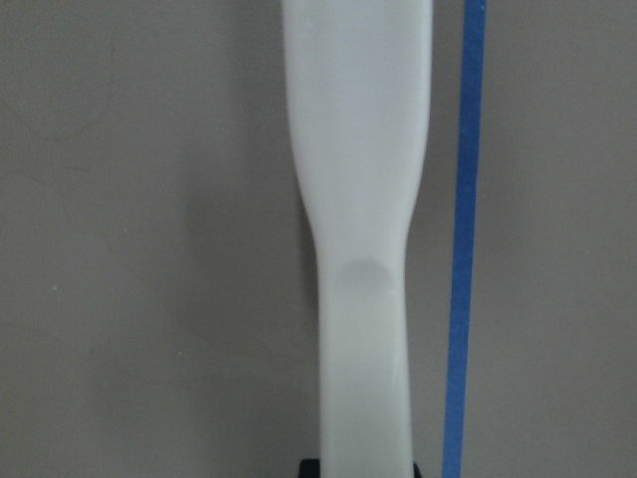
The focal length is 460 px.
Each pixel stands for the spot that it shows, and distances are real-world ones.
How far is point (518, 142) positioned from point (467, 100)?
0.105 ft

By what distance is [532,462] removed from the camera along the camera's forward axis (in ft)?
0.807

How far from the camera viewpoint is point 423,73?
14.7cm

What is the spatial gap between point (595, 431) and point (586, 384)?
0.091 ft

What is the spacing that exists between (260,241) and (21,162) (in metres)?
0.121

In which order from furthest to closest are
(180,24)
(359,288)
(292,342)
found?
(292,342) → (180,24) → (359,288)

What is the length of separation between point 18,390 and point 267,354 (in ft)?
0.435

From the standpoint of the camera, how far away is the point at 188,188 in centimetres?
22.3

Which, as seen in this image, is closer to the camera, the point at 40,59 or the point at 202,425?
the point at 40,59

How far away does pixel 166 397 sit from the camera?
24.0 cm

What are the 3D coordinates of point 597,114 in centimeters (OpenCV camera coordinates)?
(13.1, -5.8, 21.6)

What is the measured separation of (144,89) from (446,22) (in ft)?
0.468

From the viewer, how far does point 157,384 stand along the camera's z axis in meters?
0.239

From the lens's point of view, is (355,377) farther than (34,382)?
No

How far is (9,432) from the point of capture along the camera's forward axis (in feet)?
0.801

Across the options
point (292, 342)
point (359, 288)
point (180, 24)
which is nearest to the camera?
point (359, 288)

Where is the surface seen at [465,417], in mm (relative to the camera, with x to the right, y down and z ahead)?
(76, 95, 242)

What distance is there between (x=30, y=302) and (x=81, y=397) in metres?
0.056

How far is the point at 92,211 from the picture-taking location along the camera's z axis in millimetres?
225

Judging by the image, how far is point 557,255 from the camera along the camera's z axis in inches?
8.96

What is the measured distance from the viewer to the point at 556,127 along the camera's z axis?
217 mm

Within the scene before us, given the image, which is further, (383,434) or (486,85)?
(486,85)

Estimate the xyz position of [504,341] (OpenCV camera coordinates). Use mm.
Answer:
(94, 53, 235)
